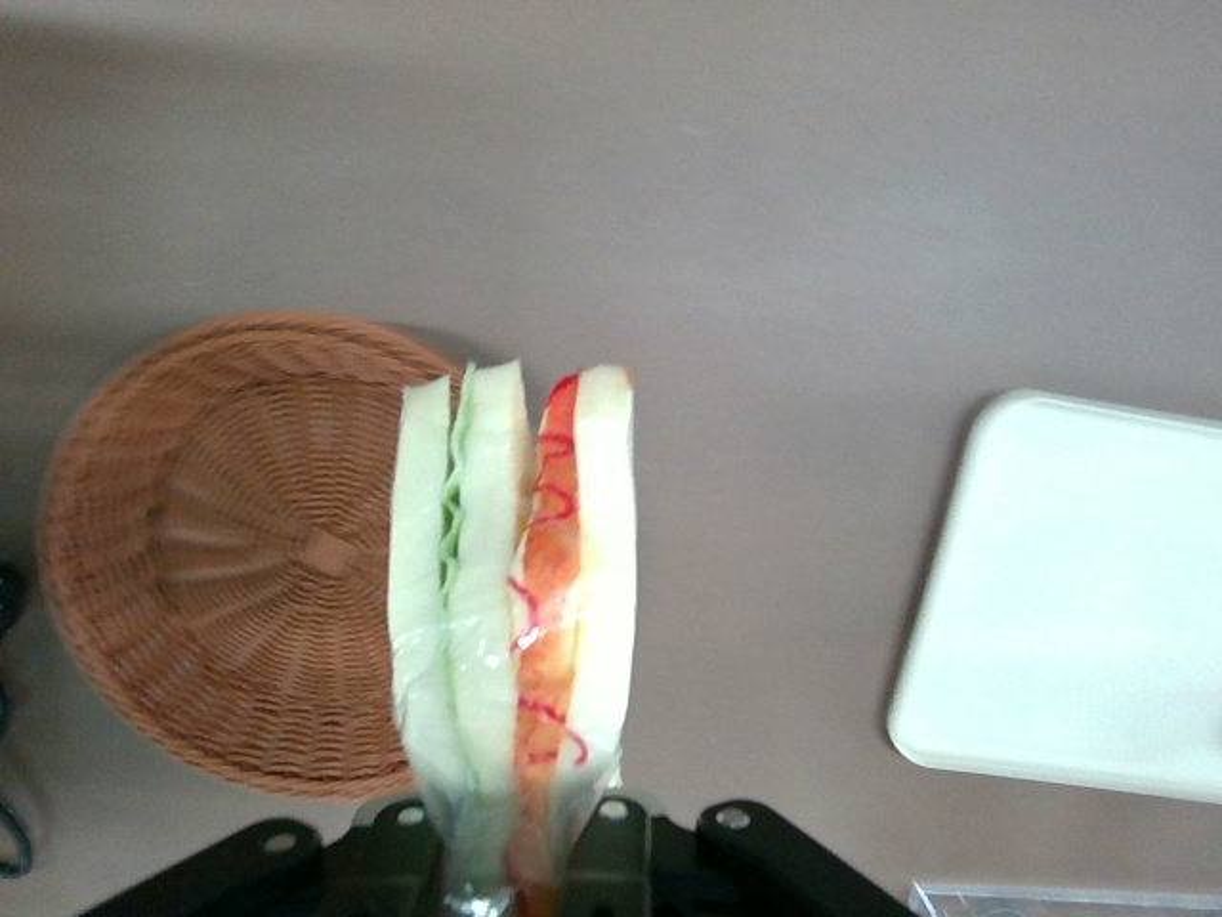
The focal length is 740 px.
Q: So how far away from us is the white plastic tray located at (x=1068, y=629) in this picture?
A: 50.5 cm
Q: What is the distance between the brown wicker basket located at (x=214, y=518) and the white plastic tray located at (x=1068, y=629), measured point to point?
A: 56.3 cm
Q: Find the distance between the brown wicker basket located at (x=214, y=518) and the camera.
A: 44.9 cm
